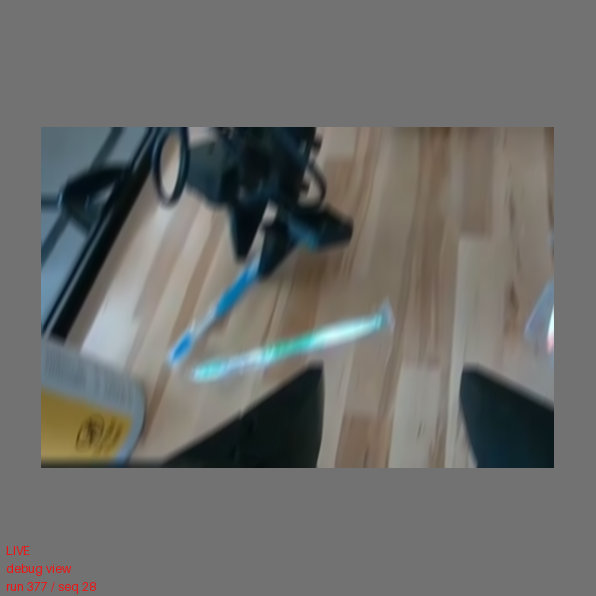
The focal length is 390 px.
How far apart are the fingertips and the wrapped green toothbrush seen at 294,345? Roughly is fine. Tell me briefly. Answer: About 11 in.
